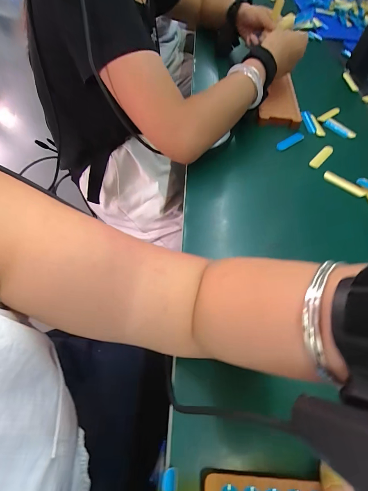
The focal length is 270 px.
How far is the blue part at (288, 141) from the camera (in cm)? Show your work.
Edges: (276, 149), (303, 134)
Physical size ≈ 5.1 cm
Apparent size = √((303 − 276)² + (149 − 134)²) = 31 px
Depth = focal length × physical size / apparent size = 270 × 5.1 / 31 = 44.4 cm
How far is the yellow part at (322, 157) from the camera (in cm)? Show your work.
Edges: (331, 146), (311, 167)
Physical size ≈ 4.7 cm
Apparent size = √((331 − 311)² + (167 − 146)²) = 29 px
Depth = focal length × physical size / apparent size = 270 × 4.7 / 29 = 43.8 cm
